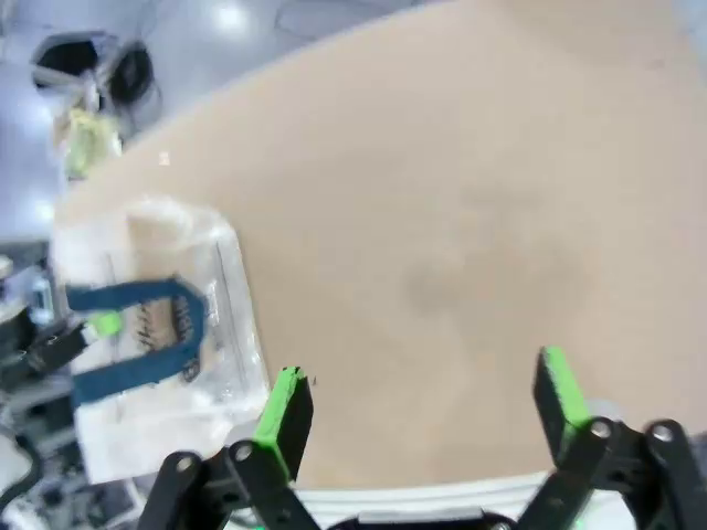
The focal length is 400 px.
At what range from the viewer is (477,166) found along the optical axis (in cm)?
43.4

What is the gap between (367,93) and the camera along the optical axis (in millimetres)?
479

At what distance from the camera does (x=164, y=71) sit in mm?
1833

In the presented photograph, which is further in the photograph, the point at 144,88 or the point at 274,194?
the point at 144,88

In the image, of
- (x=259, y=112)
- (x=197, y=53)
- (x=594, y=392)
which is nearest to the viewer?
(x=594, y=392)

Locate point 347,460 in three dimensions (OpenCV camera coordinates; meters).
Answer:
(0.000, 0.241, 0.492)

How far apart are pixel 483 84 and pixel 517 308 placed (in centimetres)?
26.7

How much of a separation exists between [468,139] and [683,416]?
43.3 centimetres

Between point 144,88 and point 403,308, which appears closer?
point 403,308

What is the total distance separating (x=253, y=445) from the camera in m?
0.096

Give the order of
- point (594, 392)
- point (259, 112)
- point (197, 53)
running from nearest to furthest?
1. point (594, 392)
2. point (259, 112)
3. point (197, 53)

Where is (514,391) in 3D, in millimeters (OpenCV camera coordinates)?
(190, 130, 422)

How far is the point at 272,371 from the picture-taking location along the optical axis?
529 millimetres

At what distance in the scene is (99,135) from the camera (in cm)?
171.8

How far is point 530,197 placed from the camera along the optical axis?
0.414m

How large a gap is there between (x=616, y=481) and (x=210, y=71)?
6.823 ft

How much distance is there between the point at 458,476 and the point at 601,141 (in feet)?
1.420

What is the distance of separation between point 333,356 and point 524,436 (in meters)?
0.254

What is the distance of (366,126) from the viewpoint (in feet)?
1.575

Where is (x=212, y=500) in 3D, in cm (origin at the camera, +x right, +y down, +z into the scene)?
(-3.4, 5.7, 8.8)

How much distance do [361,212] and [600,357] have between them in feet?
1.085

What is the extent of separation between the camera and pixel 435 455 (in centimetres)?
45.2

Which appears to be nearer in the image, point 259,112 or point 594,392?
point 594,392
